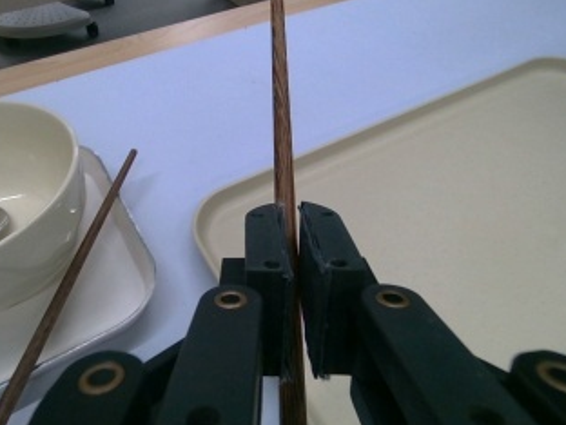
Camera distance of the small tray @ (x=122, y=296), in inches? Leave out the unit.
8.0
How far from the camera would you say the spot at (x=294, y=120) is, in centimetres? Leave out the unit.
31.4
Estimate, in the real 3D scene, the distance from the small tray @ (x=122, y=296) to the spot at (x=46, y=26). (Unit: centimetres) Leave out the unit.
171.1
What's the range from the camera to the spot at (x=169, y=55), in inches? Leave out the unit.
14.7
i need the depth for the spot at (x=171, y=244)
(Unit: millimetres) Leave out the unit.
229
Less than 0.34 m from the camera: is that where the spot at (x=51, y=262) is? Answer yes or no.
yes
